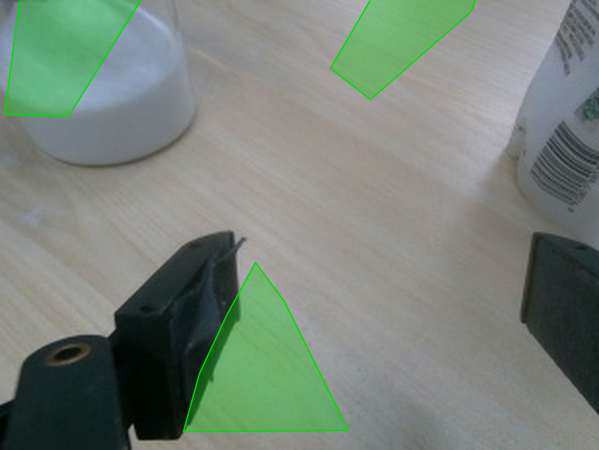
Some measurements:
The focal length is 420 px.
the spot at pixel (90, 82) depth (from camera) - 18 centimeters.
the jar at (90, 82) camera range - 18 centimeters.
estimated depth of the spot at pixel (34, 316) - 15 centimeters.
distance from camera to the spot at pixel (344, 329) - 15 centimeters.
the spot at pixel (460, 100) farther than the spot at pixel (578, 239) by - 7 centimeters.
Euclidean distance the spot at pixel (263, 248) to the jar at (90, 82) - 10 centimeters.
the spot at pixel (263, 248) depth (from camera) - 17 centimeters.
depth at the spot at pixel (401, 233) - 18 centimeters.
